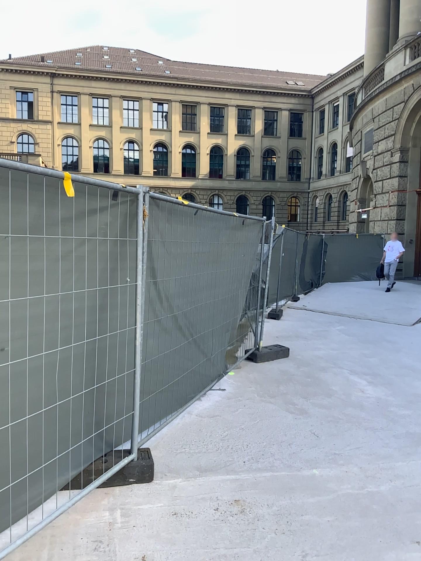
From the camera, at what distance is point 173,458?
139 inches

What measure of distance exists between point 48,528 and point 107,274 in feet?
4.93

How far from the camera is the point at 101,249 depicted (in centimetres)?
294

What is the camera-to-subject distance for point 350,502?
3027 millimetres

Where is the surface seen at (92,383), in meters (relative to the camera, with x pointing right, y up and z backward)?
(-0.82, -0.76, -3.26)

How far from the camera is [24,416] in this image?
258cm

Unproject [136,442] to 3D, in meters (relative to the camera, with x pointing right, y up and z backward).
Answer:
(-0.54, -1.23, -3.43)

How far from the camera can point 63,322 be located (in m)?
2.67

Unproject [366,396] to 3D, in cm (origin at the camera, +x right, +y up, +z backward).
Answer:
(166, -130, -498)

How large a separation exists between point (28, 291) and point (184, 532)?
5.24 feet

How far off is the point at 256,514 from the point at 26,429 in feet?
4.79

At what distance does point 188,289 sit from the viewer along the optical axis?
182 inches

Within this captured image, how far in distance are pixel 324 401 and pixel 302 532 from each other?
7.31 ft

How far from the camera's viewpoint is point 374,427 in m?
4.21

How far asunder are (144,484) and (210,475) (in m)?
0.47

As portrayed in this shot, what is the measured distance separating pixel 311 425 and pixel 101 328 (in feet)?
7.20

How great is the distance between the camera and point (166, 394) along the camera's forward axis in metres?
4.19

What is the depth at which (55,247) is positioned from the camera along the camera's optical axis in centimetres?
247
